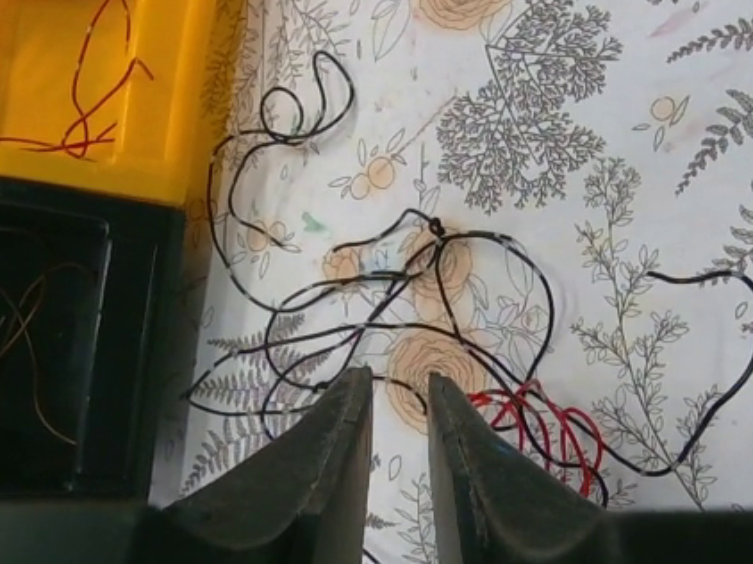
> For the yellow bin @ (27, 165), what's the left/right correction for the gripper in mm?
135 to the left
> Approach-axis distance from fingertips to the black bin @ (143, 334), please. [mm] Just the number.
80
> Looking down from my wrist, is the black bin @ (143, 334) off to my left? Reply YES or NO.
YES
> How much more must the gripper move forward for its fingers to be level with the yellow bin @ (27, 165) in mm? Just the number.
115
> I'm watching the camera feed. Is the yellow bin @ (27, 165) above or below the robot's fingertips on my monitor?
above
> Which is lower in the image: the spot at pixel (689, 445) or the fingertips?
the spot at pixel (689, 445)
